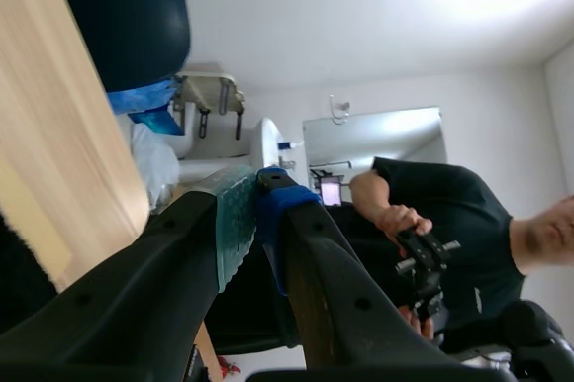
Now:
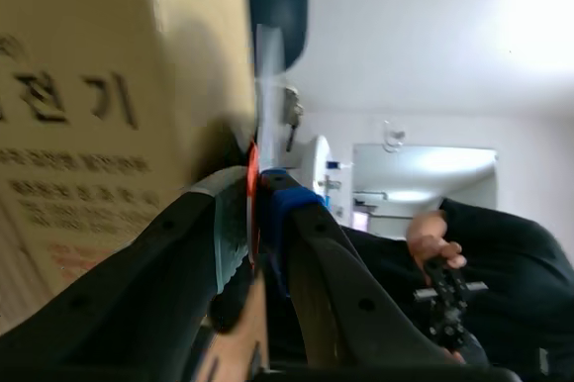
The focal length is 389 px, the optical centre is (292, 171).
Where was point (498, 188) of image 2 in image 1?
[445, 142]
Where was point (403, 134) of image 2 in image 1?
[348, 104]
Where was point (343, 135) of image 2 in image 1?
[290, 114]
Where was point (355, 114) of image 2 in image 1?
[299, 91]
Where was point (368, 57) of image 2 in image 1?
[296, 35]
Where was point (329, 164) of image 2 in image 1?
[280, 145]
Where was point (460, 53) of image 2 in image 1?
[384, 18]
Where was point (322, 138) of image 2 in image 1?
[267, 120]
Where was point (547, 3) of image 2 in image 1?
out of view
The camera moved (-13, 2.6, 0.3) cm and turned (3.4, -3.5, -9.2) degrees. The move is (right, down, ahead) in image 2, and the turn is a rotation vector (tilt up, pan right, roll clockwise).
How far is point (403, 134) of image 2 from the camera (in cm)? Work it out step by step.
Same point in image 1: (348, 104)
Lens distortion: small
Without the rotation = (348, 104) rotated by (-3.4, 3.5, 9.2) degrees = (380, 139)
Disparity in x = 380 - 403 = -23 px
Pixels from centre = 380 - 292 = 88 px
Depth = (focal length × move right - pixels from centre × move ahead) / disparity = (389 × (-13) - 88 × 0.3) / (-23) = (-5057 - 26.4) / (-23) = -5083.4 / (-23) = 221.0 cm
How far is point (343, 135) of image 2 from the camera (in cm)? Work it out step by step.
Same point in image 1: (290, 114)
Lens distortion: small
Without the rotation = (290, 114) rotated by (-3.4, 3.5, 9.2) degrees = (321, 140)
Disparity in x = 321 - 343 = -22 px
Pixels from centre = 321 - 292 = 29 px
Depth = (focal length × move right - pixels from centre × move ahead) / disparity = (389 × (-13) - 29 × 0.3) / (-22) = (-5057 - 8.7) / (-22) = -5065.7 / (-22) = 230.3 cm
